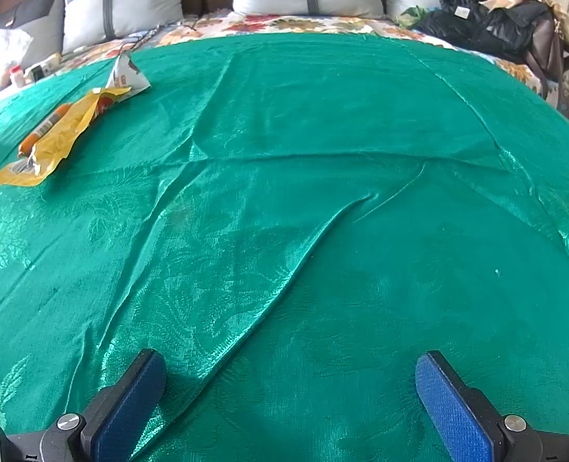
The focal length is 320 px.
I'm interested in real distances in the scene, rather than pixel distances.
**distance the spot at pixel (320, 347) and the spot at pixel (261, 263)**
The distance from the spot at pixel (320, 347) to the spot at pixel (261, 263) is 46 mm.

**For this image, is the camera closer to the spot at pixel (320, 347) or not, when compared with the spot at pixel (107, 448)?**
Nope

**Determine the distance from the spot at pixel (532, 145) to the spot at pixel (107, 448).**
The straight-line distance between the spot at pixel (532, 145) and the spot at pixel (107, 448) is 345 mm.

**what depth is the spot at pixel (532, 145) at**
The depth at the spot at pixel (532, 145) is 223 mm.

